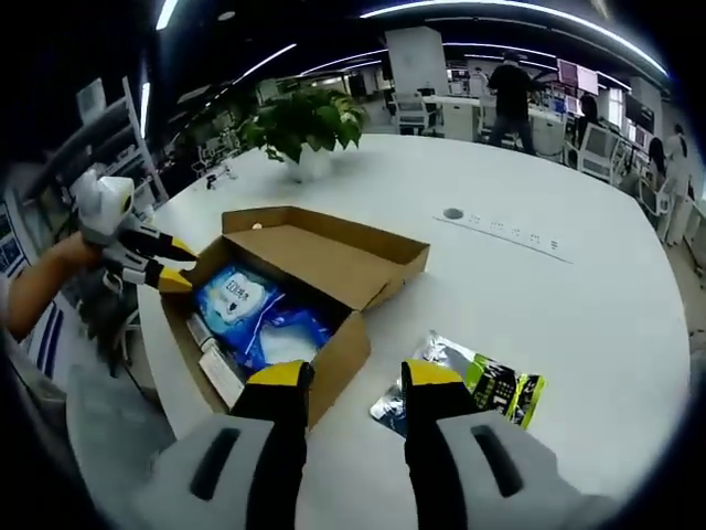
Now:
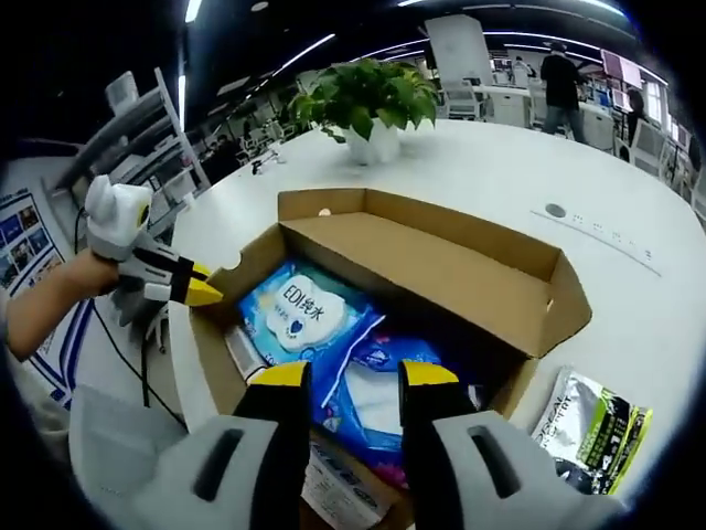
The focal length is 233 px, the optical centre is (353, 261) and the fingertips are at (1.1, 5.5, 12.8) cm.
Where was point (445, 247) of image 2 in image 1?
[339, 249]
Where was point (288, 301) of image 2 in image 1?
[229, 291]
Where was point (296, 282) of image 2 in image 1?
[235, 278]
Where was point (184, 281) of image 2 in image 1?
[157, 269]
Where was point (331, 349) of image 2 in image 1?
[252, 318]
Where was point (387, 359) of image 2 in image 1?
[285, 321]
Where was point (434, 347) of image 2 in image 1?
[312, 312]
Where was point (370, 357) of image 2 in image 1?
[274, 320]
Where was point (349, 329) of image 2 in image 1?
[263, 304]
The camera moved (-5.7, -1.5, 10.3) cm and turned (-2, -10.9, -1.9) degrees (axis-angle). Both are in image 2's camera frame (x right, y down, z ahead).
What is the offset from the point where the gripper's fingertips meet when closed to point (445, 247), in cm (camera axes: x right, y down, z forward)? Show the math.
Same point in image 1: (339, 249)
Lens distortion: too large to triangulate
Estimated depth ≈ 24.9 cm
Right of the camera ≈ 10.3 cm
Down from the camera ≈ -1.5 cm
From the fingertips = (right, down, depth) - fingertips = (10.3, -1.5, 24.9) - (1.1, 5.5, 12.8) = (9.2, -7.0, 12.1) cm
Would the fingertips close on that exact spot? no
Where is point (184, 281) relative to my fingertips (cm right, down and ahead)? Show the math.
Same point in image 1: (157, 269)
Lens distortion: too large to triangulate
Estimated depth ≈ 20.4 cm
Right of the camera ≈ -18.4 cm
Down from the camera ≈ 2.1 cm
From the fingertips = (right, down, depth) - fingertips = (-18.4, 2.1, 20.4) - (1.1, 5.5, 12.8) = (-19.5, -3.4, 7.6) cm
Would the fingertips close on that exact spot? no
